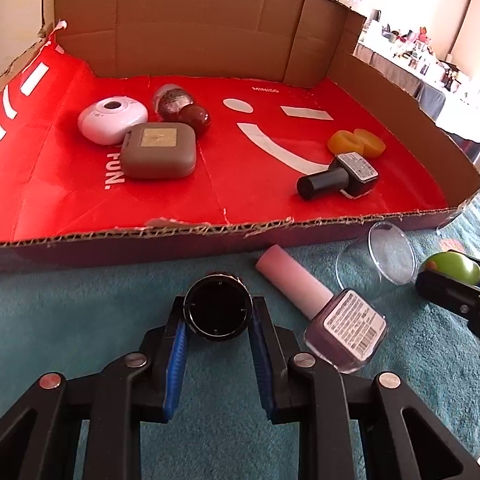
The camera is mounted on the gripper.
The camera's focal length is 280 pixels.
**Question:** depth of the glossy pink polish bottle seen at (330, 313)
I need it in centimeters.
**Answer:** 12.2 centimeters, roughly.

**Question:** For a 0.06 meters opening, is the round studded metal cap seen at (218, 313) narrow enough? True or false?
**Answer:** True.

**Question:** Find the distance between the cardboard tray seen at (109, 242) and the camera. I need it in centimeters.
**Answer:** The depth is 10.3 centimeters.

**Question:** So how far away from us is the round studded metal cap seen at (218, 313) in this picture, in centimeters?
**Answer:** That's 10.7 centimeters.

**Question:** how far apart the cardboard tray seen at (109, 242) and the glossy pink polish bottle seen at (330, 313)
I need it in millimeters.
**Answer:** Around 102 millimeters, point to point.

